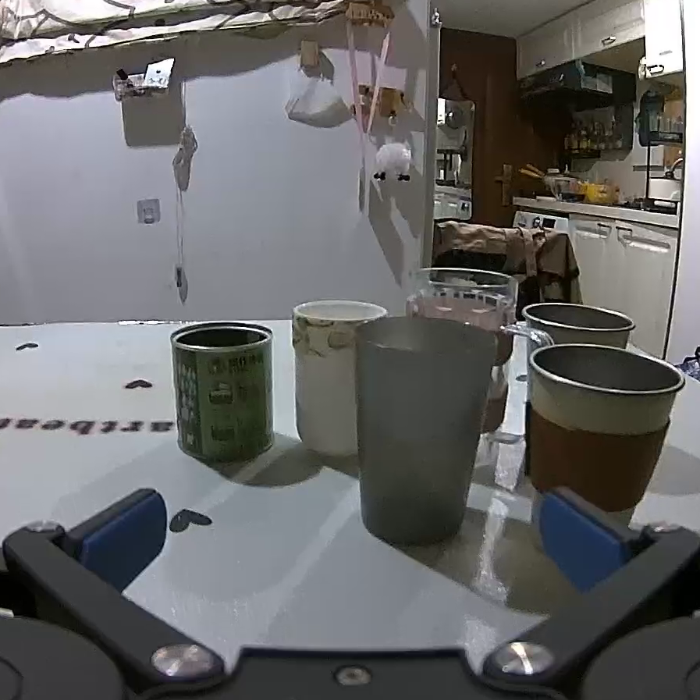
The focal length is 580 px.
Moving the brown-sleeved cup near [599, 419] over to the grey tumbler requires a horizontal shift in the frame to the left.
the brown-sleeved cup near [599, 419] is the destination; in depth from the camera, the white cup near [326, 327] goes closer
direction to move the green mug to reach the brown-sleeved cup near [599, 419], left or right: right
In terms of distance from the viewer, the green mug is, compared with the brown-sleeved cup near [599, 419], farther.
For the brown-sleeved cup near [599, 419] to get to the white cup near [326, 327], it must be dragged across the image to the left.
